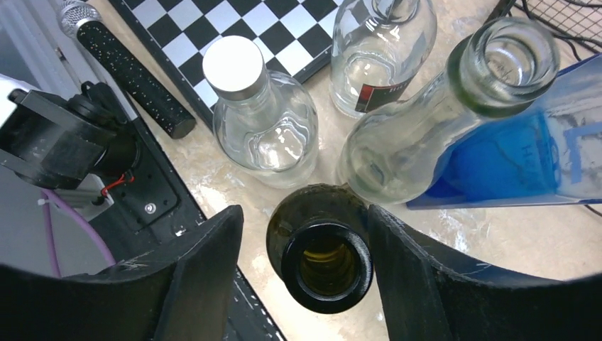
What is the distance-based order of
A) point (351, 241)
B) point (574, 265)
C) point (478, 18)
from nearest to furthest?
point (351, 241), point (574, 265), point (478, 18)

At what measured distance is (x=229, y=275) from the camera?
0.418 ft

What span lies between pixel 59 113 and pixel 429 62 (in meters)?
0.41

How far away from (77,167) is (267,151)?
18.4 centimetres

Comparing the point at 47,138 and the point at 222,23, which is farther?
the point at 222,23

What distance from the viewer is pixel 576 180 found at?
0.13m

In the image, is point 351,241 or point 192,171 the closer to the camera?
point 351,241

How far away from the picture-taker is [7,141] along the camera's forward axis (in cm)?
25.6

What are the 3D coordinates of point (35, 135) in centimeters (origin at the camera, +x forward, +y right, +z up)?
(26.0, -23.2, 3.4)

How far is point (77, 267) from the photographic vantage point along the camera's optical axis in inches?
15.06

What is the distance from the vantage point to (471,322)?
0.211 ft

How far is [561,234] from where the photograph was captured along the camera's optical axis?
373 millimetres

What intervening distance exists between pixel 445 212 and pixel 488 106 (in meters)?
0.31

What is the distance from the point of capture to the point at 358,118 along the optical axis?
398mm

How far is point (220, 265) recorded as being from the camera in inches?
4.49

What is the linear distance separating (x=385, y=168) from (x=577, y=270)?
1.097ft

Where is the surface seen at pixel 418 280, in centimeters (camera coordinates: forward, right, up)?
(8.8, 3.2, -3.0)

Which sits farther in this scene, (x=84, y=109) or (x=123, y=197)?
(x=123, y=197)

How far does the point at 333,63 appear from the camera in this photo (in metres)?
0.32

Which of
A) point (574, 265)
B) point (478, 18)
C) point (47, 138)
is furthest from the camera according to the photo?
point (478, 18)

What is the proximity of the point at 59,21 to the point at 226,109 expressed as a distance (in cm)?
33.1

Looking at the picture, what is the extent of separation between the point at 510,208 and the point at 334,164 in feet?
0.74

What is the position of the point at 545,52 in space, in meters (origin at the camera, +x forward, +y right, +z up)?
(0.096, 0.076, 0.039)
